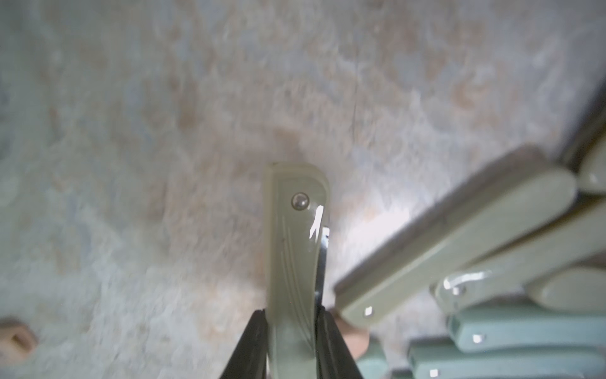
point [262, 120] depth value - 0.07 m
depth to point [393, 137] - 0.08 m
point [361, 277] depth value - 0.10 m
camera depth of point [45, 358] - 0.13 m
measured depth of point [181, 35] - 0.07 m
